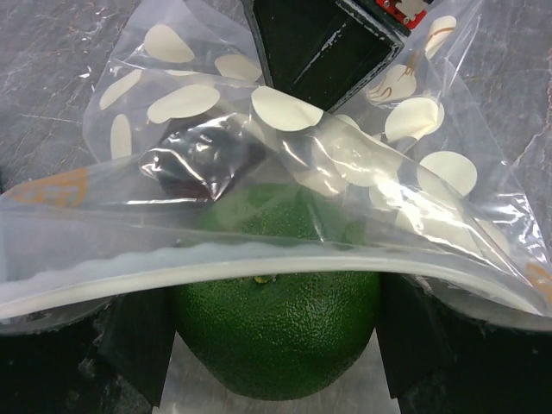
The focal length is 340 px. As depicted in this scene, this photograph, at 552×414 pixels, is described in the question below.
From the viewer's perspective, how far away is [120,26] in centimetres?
27.9

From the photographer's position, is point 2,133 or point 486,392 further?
point 2,133

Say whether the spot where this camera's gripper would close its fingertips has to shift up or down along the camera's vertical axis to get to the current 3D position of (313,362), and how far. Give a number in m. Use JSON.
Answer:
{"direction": "down", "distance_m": 0.027}

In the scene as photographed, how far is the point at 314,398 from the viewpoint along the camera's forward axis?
15.8 centimetres

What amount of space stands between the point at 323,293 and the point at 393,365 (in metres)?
0.041

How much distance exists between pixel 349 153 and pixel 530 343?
9.8cm

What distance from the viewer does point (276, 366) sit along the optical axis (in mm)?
99

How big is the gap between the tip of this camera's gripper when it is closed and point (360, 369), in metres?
0.073

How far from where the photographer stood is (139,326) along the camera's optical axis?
98 mm

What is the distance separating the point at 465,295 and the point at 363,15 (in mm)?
102

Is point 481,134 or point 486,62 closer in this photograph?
point 481,134

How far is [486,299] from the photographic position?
8.6 cm

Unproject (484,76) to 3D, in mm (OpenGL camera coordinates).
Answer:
(137, 88, -225)

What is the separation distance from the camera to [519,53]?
0.231 m

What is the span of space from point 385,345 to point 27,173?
24.5 cm

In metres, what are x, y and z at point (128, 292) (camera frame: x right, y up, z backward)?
(-0.042, -0.024, -0.092)

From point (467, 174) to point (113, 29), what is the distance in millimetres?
292

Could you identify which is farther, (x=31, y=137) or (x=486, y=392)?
(x=31, y=137)

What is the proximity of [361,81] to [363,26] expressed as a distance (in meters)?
0.026

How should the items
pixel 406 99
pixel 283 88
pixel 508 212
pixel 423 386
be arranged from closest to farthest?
1. pixel 423 386
2. pixel 283 88
3. pixel 508 212
4. pixel 406 99

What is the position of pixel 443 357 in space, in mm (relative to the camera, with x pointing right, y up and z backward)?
(39, -36, -80)

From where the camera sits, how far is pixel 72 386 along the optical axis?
67mm

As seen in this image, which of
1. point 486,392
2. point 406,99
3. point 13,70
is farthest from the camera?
point 13,70

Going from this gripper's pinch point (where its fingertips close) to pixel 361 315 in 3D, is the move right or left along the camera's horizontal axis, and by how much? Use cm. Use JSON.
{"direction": "right", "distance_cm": 2.8}

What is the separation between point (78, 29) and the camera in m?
0.282

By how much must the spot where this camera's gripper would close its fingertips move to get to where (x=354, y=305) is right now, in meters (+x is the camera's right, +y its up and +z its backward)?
(0.025, -0.012, 0.044)

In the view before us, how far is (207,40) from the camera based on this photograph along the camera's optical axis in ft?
0.846
